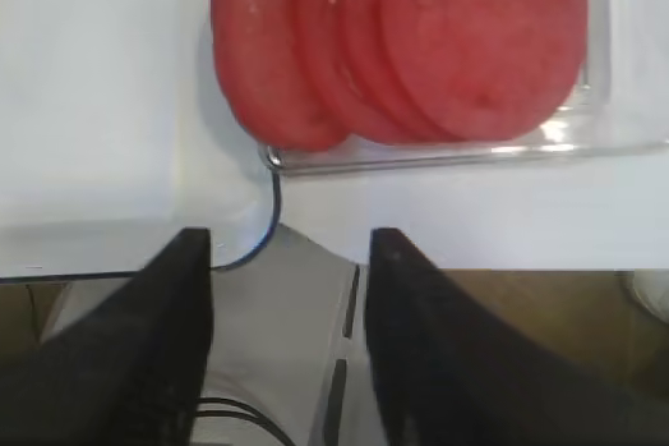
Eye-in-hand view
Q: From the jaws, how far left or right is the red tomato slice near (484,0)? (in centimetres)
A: right: 6.3 cm
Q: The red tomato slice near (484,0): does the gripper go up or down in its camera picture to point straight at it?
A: up
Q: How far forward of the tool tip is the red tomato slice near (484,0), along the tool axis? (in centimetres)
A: 9.9 cm
